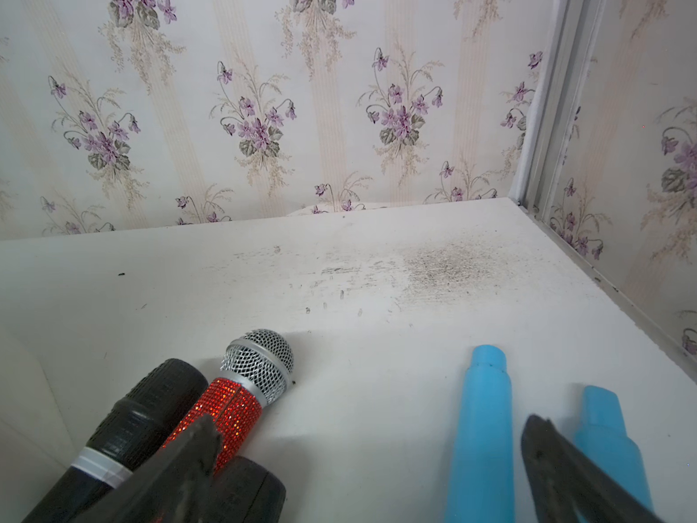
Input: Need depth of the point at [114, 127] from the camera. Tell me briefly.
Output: 18.9 inches, roughly.
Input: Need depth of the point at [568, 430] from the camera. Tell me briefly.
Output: 7.4 inches, roughly.
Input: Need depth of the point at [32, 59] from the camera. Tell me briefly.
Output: 16.9 inches, roughly.
